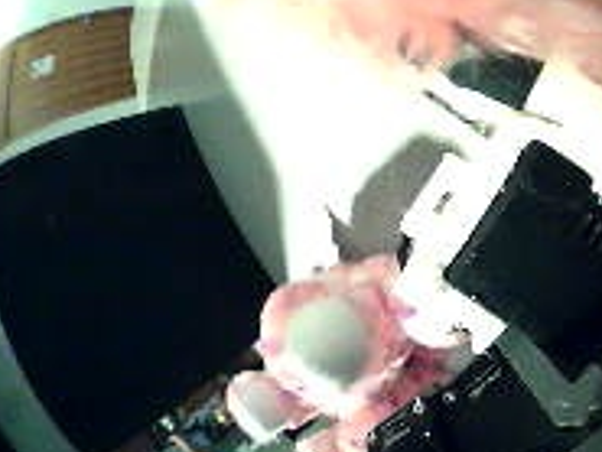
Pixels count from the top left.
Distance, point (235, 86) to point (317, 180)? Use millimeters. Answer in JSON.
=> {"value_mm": 99}
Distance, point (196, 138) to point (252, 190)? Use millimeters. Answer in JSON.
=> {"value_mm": 113}
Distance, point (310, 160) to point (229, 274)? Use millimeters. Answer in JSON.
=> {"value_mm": 155}
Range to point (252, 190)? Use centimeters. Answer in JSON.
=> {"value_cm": 20.9}
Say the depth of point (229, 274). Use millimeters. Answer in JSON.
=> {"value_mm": 246}
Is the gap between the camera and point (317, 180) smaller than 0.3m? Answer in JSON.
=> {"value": true}
